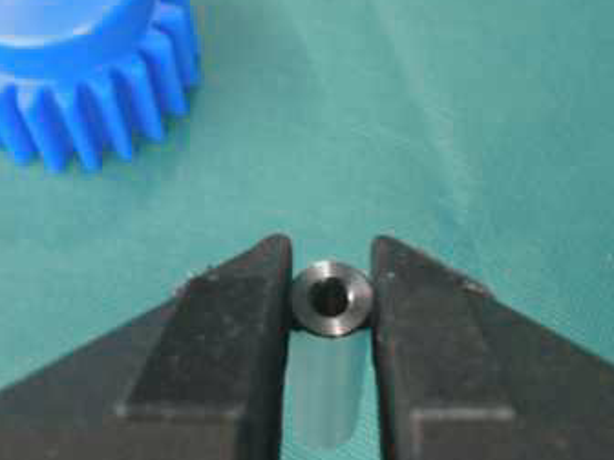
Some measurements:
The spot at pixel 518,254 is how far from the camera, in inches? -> 11.4 in
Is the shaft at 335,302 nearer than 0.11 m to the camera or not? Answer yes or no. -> no
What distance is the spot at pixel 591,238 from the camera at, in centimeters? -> 29.0 cm
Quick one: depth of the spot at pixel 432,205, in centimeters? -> 29.8 cm
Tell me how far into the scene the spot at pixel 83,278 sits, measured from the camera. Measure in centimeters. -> 29.3 cm
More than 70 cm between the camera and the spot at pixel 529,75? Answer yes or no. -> no
